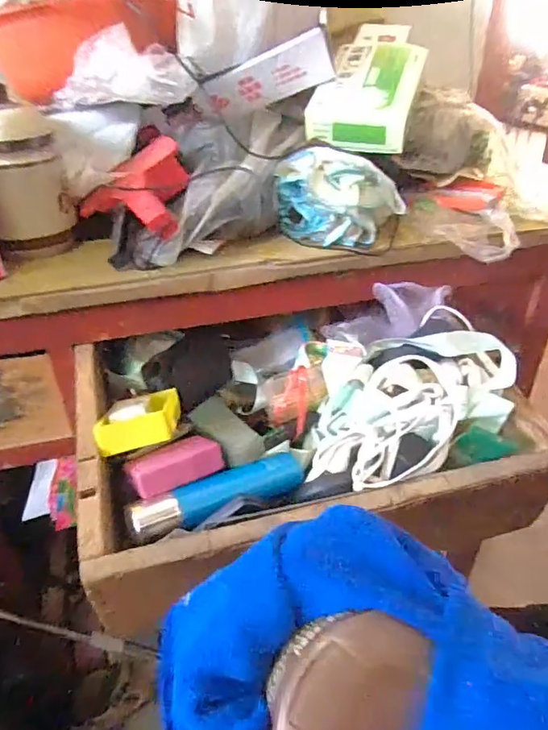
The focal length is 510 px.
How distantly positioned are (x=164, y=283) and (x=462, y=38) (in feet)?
2.430

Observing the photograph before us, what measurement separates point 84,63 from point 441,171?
1.326 feet

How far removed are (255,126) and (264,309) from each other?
21.3cm

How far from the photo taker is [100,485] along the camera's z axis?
1.335 feet

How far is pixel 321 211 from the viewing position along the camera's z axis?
0.533 m

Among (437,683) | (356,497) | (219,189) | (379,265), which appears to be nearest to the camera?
(437,683)

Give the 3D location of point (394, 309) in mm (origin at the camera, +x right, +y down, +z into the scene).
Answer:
(135, -63, 570)

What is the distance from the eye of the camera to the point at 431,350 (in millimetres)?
503

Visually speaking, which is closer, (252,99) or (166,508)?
(166,508)

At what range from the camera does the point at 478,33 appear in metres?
0.898

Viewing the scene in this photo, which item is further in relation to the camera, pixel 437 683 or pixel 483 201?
pixel 483 201

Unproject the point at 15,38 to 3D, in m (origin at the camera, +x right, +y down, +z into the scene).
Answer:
(-0.348, -0.441, 0.688)

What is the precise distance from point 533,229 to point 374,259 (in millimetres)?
215

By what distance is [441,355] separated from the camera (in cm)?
50.3

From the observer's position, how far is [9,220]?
0.498 meters

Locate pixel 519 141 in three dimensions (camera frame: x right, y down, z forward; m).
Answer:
(1.109, -1.011, 2.307)

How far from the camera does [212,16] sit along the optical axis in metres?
0.538

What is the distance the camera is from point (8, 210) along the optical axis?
49.6cm

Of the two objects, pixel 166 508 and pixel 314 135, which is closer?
pixel 166 508

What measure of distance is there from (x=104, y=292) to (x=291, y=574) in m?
0.382

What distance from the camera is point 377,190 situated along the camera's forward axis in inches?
21.54

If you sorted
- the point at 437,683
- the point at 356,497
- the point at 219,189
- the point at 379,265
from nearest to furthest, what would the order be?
the point at 437,683
the point at 356,497
the point at 219,189
the point at 379,265
